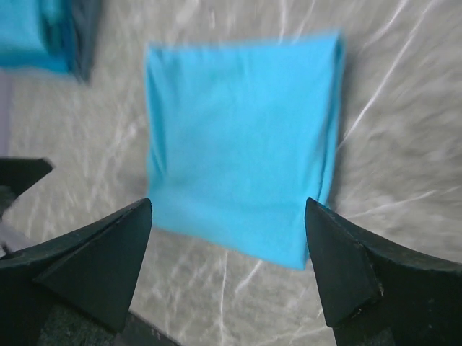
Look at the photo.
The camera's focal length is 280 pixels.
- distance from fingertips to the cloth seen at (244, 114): 16.8 cm
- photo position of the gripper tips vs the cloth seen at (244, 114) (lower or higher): lower
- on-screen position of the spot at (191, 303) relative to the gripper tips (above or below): below
